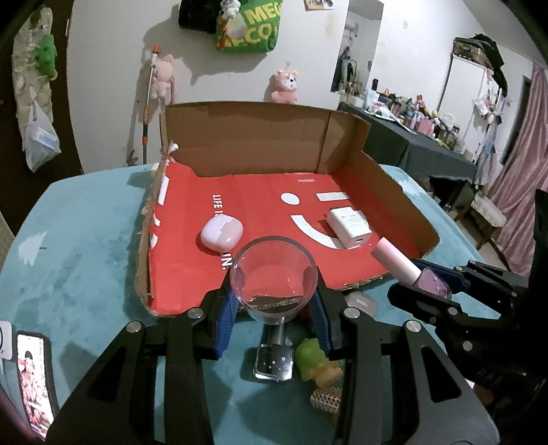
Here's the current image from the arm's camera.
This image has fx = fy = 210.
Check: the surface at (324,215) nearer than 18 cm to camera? no
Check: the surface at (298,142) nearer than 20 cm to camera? no
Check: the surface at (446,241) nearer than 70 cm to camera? yes
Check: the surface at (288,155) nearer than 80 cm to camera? yes
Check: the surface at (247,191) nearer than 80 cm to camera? yes
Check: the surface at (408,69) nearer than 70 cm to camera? no
